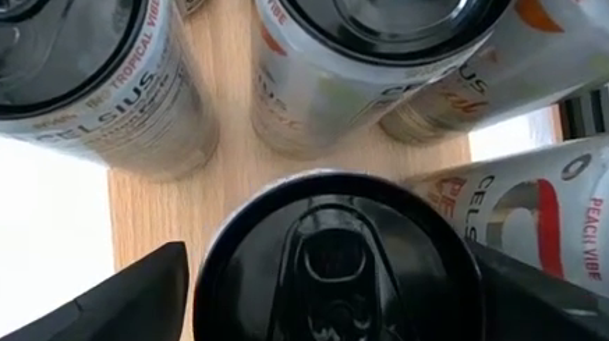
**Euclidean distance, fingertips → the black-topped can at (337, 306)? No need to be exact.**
0.03 m

